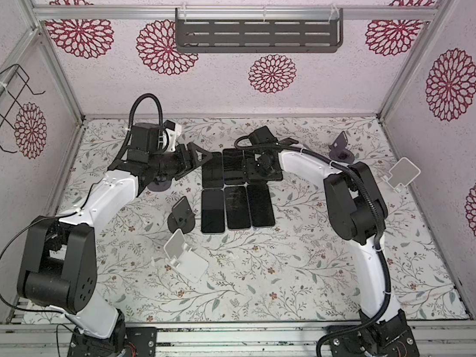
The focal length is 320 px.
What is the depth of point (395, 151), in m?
1.204
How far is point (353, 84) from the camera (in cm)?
118.2
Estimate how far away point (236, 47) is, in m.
0.954
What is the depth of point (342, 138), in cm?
105.1
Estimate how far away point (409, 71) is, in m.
1.099
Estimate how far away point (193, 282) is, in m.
0.848
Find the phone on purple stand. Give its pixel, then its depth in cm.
(212, 174), 108.0 cm
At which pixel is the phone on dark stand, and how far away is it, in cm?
(212, 199), 100.1 cm
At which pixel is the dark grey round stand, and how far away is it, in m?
(182, 217), 0.910 m
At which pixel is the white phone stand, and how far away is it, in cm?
(193, 266), 87.4 cm
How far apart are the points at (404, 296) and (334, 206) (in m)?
0.436
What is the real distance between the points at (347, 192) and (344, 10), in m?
0.600
